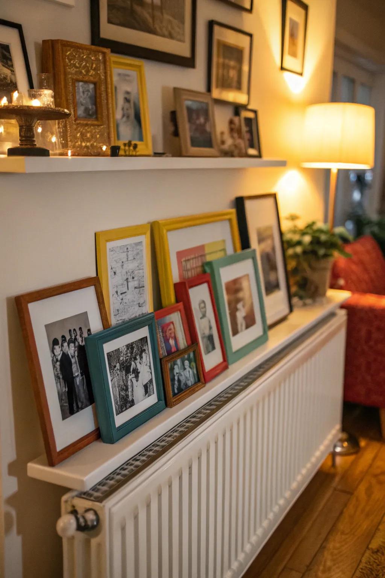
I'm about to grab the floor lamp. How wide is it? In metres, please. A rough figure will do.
Approximately 0.3 meters.
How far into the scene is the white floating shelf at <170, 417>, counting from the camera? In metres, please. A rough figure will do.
Approximately 2.2 meters.
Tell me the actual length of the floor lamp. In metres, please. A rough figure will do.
Approximately 1.3 meters.
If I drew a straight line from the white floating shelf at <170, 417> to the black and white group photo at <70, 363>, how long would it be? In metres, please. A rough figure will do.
Approximately 0.3 meters.
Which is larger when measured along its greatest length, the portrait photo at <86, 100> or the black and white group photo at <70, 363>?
The black and white group photo.
